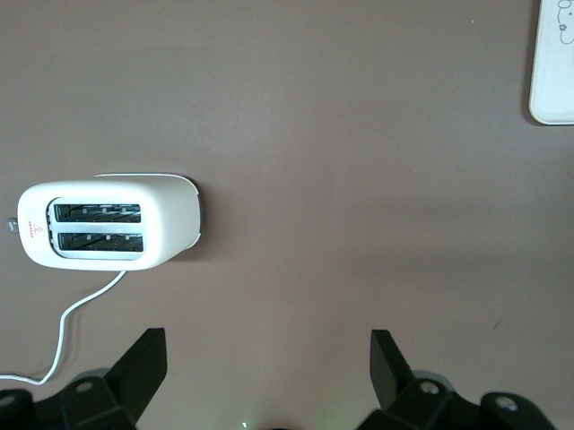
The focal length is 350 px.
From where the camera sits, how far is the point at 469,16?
0.538 m

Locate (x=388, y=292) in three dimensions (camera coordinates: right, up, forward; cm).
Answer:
(17.7, -13.2, 62.1)

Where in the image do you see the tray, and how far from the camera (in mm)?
[554,66], 536 mm

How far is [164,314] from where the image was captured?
66.8 cm

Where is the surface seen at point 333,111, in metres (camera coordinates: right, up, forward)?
(0.072, 0.179, 0.578)

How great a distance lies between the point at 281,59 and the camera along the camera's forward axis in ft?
1.877

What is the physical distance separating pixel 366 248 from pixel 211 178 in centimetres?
30.0

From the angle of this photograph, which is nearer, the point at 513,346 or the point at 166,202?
the point at 166,202

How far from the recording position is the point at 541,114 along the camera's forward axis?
0.547 metres

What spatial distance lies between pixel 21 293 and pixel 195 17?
2.049 ft

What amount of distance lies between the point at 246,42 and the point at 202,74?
0.091m

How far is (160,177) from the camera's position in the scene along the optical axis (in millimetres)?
578

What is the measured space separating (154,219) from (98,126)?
0.899ft

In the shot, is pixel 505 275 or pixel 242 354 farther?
pixel 242 354

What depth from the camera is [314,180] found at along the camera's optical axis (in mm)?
600

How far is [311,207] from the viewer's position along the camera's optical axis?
609 millimetres

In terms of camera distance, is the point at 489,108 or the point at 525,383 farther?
the point at 525,383

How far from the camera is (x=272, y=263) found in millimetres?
632
